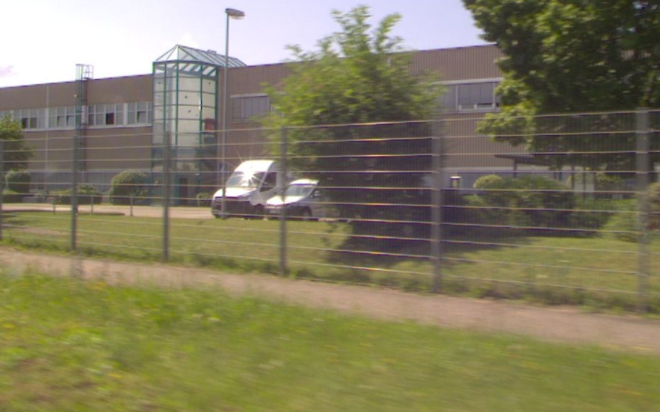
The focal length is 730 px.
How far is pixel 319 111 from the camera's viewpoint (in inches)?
453

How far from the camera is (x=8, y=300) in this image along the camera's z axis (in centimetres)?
837

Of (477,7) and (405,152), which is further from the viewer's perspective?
(477,7)

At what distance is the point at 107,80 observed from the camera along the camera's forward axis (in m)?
63.8

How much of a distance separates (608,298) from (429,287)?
216 cm

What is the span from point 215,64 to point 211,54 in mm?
2440

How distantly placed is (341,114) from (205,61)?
4619 centimetres

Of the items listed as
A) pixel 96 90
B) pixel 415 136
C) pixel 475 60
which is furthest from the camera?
pixel 96 90

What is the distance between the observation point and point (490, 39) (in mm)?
15804

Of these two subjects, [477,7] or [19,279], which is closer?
[19,279]

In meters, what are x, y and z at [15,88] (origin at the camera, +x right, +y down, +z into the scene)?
(-29.26, -10.68, 70.54)

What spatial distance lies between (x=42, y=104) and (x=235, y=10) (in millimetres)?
45943

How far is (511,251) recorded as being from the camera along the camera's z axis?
10.1 meters

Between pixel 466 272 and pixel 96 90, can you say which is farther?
pixel 96 90

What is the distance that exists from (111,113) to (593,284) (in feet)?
219

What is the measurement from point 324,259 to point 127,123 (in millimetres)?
54202

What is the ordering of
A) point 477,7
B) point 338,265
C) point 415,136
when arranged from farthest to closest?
point 477,7, point 415,136, point 338,265

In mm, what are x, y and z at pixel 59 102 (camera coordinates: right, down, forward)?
(-24095, -8986, 67269)

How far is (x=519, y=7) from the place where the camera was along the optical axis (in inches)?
593

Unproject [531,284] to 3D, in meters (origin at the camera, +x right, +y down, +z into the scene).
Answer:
(2.26, 0.85, 8.15)

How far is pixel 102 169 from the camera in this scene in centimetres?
1307

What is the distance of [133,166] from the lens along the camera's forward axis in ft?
41.1

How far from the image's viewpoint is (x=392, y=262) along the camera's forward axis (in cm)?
1072
